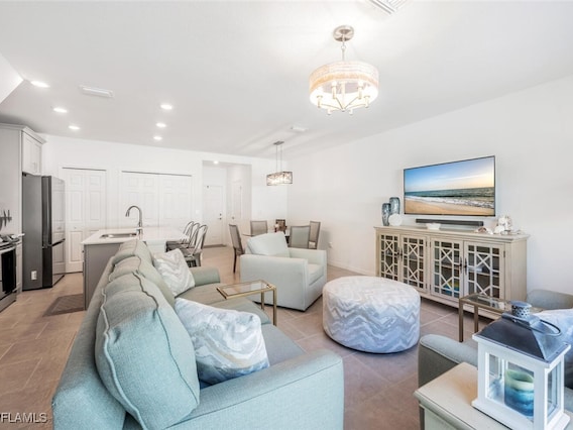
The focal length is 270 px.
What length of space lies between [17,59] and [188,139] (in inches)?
114

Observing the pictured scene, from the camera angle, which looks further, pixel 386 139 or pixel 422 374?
pixel 386 139

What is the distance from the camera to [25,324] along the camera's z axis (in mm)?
3059

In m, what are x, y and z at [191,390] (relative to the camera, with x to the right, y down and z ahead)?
(-0.32, 0.59, 0.92)

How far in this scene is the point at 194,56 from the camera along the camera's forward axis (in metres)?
2.32

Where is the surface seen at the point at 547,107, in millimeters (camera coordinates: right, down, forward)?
(2706, -1114, 2605)

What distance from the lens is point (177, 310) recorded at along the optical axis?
1.21m

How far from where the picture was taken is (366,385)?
1917 mm

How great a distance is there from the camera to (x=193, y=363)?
1.00 m

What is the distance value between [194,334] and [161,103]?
126 inches

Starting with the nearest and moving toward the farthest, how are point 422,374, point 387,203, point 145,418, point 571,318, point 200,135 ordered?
1. point 145,418
2. point 571,318
3. point 422,374
4. point 387,203
5. point 200,135

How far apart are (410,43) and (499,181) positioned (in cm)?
207

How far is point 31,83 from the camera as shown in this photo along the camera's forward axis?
2.95 meters

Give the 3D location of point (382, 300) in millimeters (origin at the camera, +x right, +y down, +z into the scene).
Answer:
(861, 756, 2315)

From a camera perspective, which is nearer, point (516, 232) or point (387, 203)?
point (516, 232)

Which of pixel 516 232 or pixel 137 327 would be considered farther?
pixel 516 232

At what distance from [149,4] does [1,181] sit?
156 inches

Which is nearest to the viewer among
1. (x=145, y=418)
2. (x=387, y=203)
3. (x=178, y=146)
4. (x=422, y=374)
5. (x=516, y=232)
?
(x=145, y=418)

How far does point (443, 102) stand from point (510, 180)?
3.93ft

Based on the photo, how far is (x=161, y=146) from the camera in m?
5.97

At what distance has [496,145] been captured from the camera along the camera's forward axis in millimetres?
3020

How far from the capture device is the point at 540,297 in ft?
6.37

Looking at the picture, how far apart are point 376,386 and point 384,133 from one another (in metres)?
3.79
